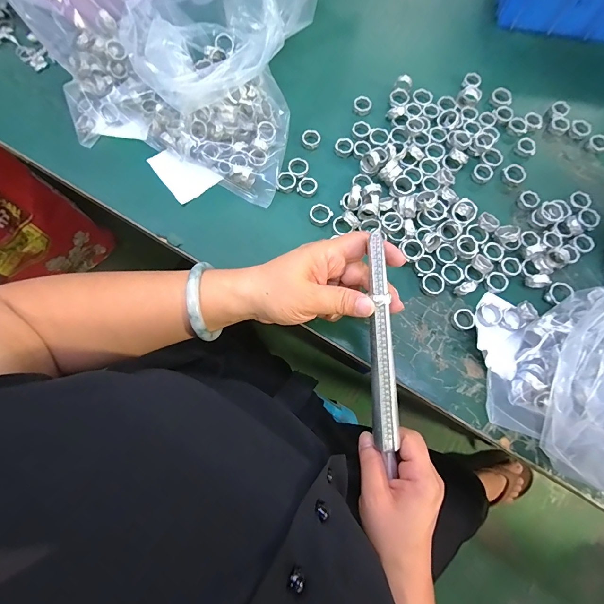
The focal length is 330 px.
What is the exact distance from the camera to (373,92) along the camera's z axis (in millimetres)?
398

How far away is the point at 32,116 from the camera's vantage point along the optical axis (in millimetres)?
384

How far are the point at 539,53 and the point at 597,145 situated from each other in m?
0.147

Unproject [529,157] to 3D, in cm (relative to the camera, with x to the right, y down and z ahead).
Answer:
(25.8, -16.4, 37.4)

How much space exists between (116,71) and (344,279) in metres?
0.350

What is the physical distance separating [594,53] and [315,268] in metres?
0.485

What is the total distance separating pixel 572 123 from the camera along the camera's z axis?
0.379 meters

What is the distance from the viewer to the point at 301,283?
0.250 metres

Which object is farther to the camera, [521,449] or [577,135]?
[577,135]

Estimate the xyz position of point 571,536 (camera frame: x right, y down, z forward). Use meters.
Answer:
(0.719, 0.626, 0.882)

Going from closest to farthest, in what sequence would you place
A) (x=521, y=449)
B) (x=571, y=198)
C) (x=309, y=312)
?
(x=309, y=312) → (x=521, y=449) → (x=571, y=198)

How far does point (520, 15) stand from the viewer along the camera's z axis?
1.342 feet

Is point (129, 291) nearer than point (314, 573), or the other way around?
point (314, 573)

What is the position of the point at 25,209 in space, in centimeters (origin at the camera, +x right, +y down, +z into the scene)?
(-70.4, -23.7, 84.1)

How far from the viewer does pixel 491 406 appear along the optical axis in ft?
0.923

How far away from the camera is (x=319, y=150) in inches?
14.76

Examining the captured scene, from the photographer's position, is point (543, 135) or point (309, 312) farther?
point (543, 135)

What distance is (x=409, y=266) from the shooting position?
336 millimetres

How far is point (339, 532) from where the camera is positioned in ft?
0.654

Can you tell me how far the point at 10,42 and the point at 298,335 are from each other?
850 mm

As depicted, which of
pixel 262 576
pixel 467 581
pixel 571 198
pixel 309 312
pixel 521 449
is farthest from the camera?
pixel 467 581

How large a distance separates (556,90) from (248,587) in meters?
0.565

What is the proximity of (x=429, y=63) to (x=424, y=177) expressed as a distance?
0.168m
